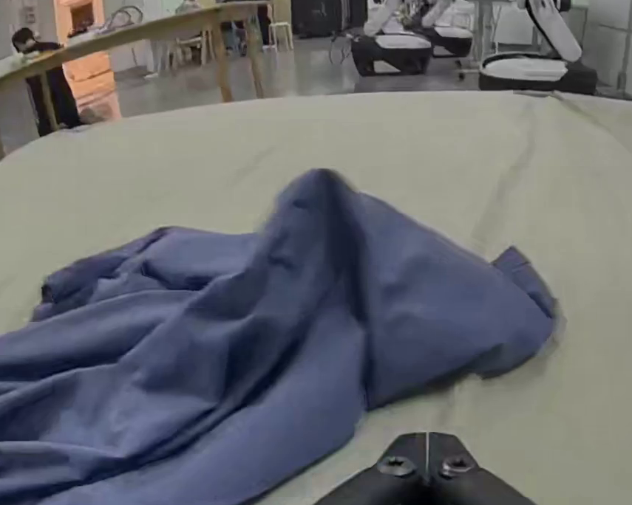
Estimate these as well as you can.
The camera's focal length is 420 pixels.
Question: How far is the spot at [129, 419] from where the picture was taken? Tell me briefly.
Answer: In this image, the depth of the spot at [129, 419] is roughly 0.22 meters.

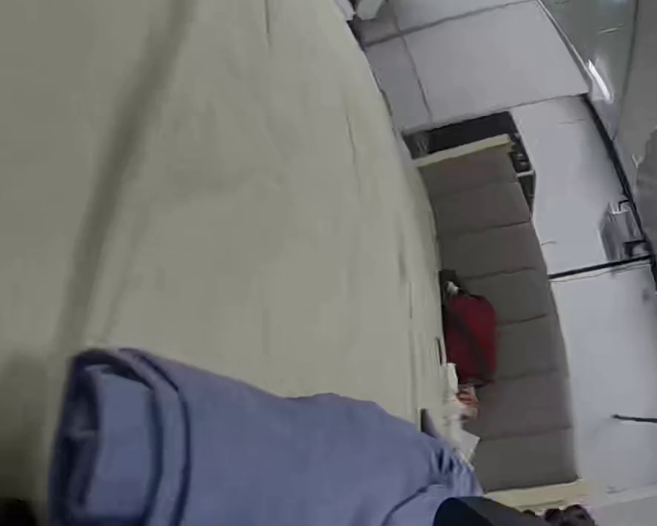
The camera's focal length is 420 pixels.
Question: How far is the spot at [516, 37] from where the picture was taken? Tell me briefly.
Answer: In this image, the depth of the spot at [516, 37] is roughly 2.89 meters.

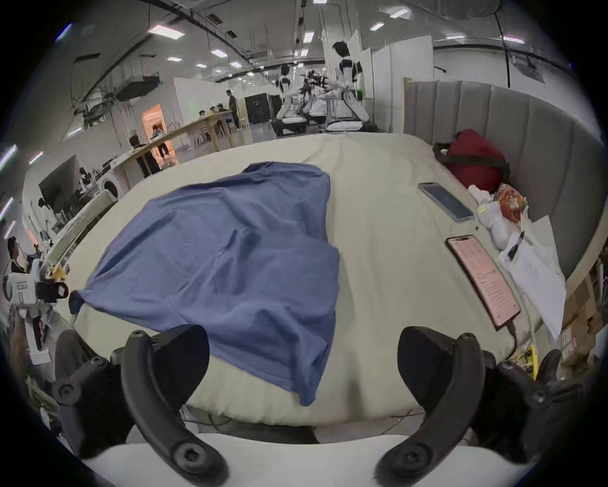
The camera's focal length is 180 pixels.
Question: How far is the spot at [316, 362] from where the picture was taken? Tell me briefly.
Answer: In this image, the depth of the spot at [316, 362] is roughly 0.14 meters.

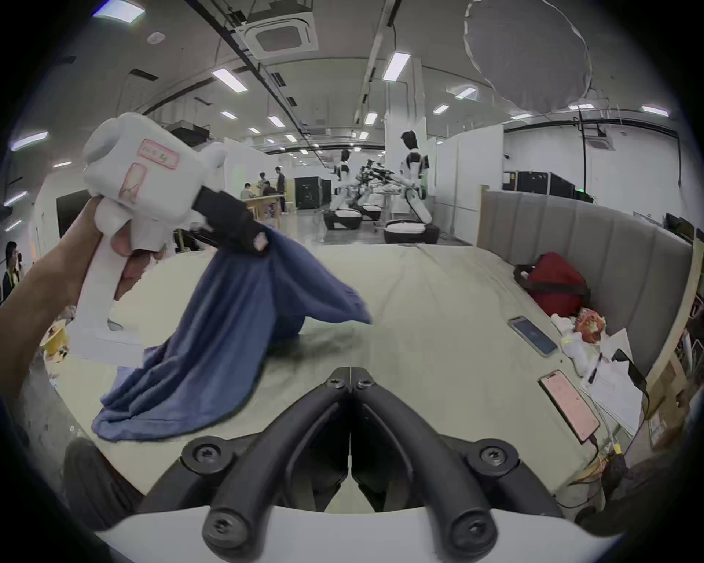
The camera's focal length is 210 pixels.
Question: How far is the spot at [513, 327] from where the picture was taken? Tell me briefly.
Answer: In this image, the depth of the spot at [513, 327] is roughly 0.40 meters.

